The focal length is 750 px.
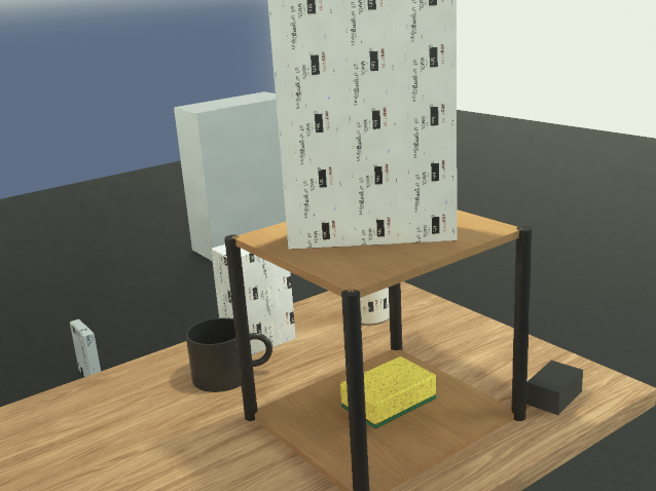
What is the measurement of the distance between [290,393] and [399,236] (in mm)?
329

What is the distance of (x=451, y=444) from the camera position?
924 millimetres

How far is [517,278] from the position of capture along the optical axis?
35.92 inches

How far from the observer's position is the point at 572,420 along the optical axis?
97.3cm

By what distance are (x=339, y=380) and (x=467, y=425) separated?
0.667 ft

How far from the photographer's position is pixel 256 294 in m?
1.16

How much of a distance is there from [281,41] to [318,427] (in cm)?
48.8

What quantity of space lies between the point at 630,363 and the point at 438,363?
1.67 m

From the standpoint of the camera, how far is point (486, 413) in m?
0.98

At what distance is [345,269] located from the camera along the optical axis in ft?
2.65

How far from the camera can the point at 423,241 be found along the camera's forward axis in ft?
2.86

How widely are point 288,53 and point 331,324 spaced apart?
0.58 metres

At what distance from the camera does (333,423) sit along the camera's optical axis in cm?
97.9

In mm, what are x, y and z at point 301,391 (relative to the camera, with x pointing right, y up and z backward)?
(-37, -206, -1057)

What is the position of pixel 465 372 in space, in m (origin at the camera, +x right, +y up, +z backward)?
(0.200, -0.185, -1.100)

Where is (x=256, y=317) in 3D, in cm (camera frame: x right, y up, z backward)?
(-11.2, -11.3, -117.2)

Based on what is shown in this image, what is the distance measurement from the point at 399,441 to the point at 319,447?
10.0 cm

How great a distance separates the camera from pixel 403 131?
82.6 centimetres

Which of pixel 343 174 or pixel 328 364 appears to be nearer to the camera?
pixel 343 174
